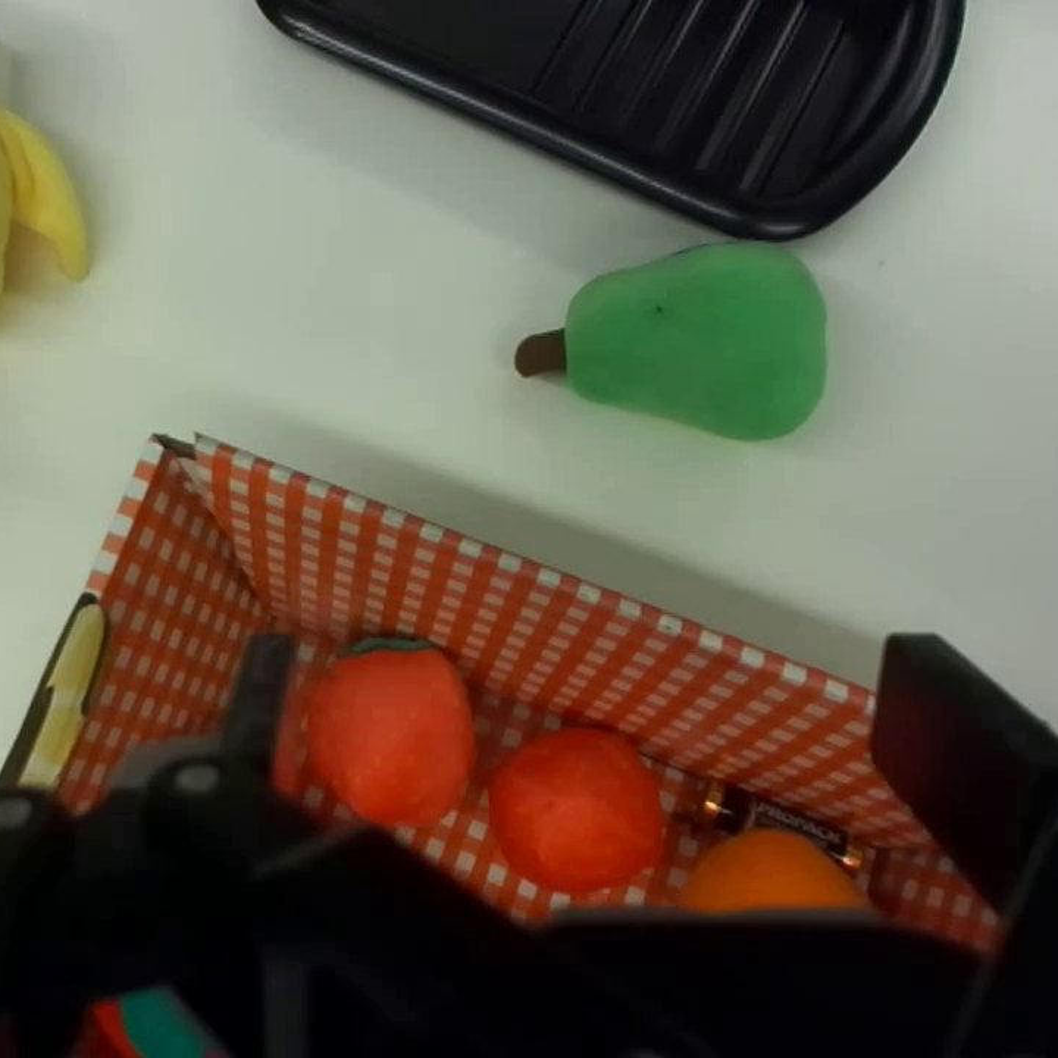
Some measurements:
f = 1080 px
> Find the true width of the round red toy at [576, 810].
1.9in
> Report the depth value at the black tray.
16.0in
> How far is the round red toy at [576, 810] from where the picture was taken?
11.8in
